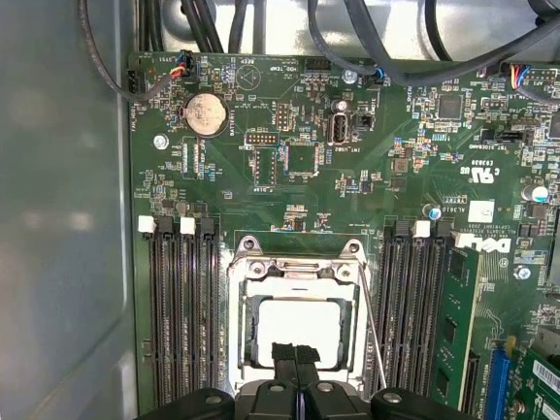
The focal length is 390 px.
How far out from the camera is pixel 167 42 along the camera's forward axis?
207 millimetres

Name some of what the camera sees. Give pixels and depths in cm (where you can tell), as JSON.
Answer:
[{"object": "green memory stick", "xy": [458, 315], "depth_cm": 19.0}, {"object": "thin wire lever", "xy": [375, 335]}, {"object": "cpu", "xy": [298, 328], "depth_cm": 20.6}, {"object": "green motherboard", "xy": [283, 170], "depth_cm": 20.1}, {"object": "coin battery", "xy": [207, 114], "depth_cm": 19.0}]

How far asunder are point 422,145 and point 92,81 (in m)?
0.160

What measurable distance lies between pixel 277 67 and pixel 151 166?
82mm

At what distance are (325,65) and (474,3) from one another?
0.088 meters

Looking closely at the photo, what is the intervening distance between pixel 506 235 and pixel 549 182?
0.115 ft

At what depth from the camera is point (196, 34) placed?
0.199 meters

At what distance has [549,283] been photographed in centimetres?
21.2

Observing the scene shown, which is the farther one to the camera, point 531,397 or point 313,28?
point 531,397

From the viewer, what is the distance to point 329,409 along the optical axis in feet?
0.330

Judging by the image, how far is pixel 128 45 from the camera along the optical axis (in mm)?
193

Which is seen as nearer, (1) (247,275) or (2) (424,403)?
(2) (424,403)

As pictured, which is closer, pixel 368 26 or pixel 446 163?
pixel 368 26

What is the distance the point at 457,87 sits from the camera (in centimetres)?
19.5

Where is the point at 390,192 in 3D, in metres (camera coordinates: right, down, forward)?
(0.058, -0.009, 0.204)

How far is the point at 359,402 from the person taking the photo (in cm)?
10.7

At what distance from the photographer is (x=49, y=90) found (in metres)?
0.131

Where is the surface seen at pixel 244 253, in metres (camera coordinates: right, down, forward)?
(-0.019, 0.024, 0.206)
